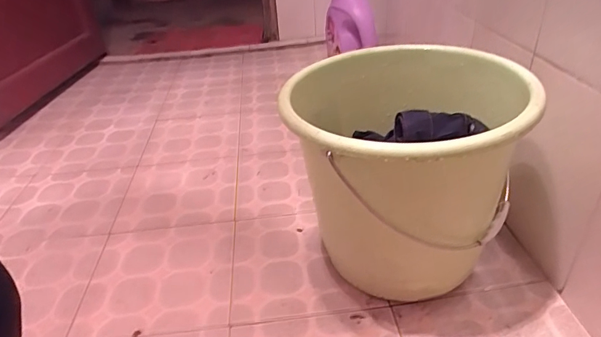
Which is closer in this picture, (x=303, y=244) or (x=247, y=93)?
(x=303, y=244)

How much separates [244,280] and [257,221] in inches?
5.75

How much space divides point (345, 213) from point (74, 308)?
0.471m

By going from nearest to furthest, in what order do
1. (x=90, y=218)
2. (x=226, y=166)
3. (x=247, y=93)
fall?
(x=90, y=218)
(x=226, y=166)
(x=247, y=93)

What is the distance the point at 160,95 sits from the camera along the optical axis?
4.241ft

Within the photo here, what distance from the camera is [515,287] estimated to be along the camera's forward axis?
63.9 centimetres

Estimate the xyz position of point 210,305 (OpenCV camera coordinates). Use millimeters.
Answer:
(-142, 217, 669)

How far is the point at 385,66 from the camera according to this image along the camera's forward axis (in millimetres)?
691

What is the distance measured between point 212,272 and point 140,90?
0.842 metres

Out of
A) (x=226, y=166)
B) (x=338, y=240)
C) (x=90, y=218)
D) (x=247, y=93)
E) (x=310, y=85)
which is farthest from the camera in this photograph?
(x=247, y=93)

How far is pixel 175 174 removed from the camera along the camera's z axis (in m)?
0.971

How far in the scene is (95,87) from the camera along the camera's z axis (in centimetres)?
136.7

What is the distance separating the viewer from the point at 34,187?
984 mm

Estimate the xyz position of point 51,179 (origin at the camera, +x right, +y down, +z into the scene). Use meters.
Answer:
(-0.582, 0.025, 0.990)

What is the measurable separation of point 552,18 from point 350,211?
1.580 ft

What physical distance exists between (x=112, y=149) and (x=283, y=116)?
706 millimetres

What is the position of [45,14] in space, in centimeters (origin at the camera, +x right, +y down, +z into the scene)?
(-73.7, -44.6, 122.6)

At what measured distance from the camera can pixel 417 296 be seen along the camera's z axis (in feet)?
2.067

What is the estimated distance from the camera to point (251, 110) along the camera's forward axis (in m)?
1.234

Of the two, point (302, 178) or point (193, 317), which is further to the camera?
point (302, 178)

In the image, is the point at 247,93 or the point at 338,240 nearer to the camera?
the point at 338,240

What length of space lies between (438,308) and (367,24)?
847 mm

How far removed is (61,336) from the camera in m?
0.633
